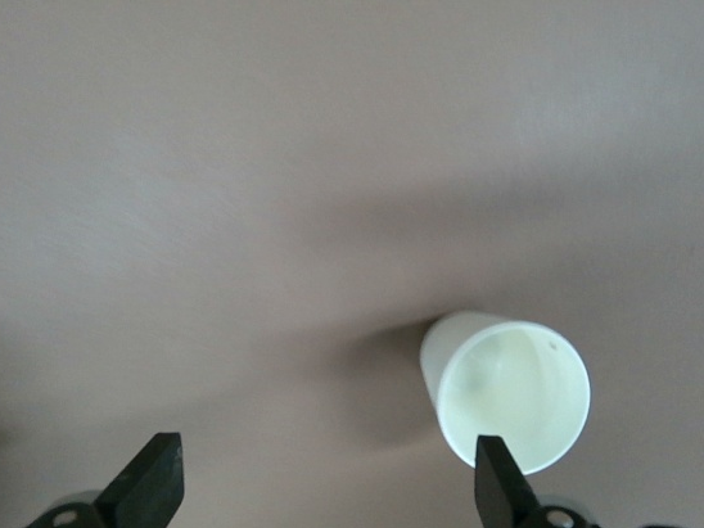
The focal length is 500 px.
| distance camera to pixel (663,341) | 33.1 centimeters |
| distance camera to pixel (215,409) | 30.9 centimeters |
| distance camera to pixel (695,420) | 33.9 centimeters |
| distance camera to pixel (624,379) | 33.1 centimeters |
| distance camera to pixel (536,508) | 11.1 centimeters |
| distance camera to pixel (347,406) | 31.6 centimeters |
